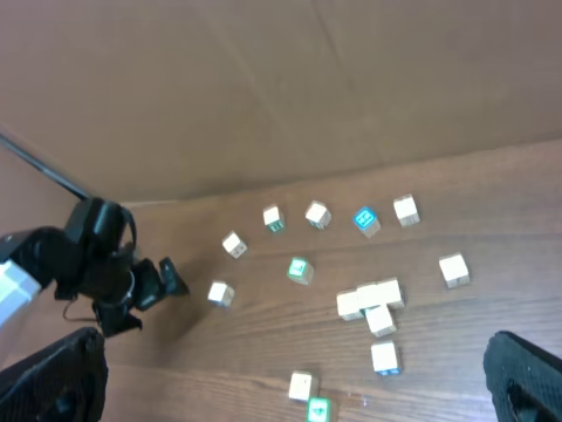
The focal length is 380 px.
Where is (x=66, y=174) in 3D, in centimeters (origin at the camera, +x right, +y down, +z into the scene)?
(-54.0, -9.3, 98.8)

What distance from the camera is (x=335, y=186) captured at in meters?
0.714

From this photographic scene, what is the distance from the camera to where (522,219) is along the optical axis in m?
0.510

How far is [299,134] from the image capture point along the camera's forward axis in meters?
0.666

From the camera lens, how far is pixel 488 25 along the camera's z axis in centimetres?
44.2

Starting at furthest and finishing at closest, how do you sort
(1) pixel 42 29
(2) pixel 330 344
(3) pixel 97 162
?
(3) pixel 97 162, (1) pixel 42 29, (2) pixel 330 344

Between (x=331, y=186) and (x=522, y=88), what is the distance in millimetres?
344

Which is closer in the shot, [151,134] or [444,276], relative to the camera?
[444,276]

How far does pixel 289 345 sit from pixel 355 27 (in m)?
0.462

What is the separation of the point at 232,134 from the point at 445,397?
53.4 cm

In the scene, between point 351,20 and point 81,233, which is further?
point 81,233

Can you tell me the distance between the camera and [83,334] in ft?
0.297

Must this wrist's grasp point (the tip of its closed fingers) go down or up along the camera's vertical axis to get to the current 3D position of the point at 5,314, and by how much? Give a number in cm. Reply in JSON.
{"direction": "down", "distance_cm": 7.5}

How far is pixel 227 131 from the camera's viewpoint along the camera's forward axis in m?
0.703

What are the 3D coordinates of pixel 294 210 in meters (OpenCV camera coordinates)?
(0.027, -0.001, 0.732)

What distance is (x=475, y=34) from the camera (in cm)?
45.4

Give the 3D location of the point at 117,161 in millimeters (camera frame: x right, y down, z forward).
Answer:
(-370, -113, 885)

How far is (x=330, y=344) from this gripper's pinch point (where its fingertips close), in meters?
0.491

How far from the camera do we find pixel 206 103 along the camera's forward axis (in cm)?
65.7

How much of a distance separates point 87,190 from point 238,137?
54.8 cm

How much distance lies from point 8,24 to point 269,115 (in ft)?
1.410

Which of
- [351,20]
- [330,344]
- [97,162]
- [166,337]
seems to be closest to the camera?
[351,20]

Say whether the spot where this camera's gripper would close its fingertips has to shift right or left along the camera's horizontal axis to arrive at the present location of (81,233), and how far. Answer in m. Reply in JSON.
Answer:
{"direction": "left", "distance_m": 0.267}

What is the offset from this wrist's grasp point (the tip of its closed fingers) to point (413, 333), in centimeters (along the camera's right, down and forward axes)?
(17.5, 13.1, 40.9)

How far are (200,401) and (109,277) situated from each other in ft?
0.803

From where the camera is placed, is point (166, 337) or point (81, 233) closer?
point (81, 233)

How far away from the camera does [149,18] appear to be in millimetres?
542
